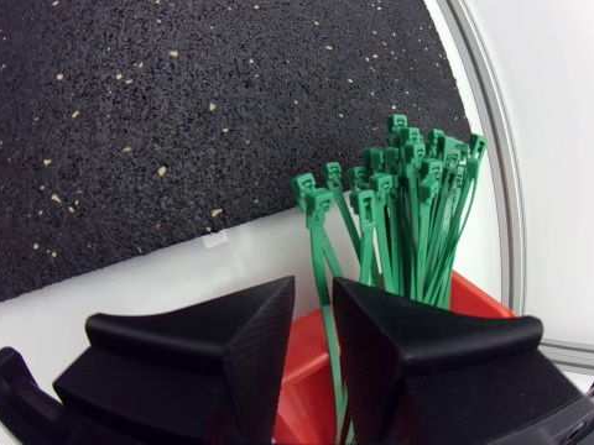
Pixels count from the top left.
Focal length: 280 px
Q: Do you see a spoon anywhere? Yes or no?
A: no
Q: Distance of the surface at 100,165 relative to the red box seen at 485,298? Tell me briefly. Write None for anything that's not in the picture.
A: Looks like 22.8 centimeters.
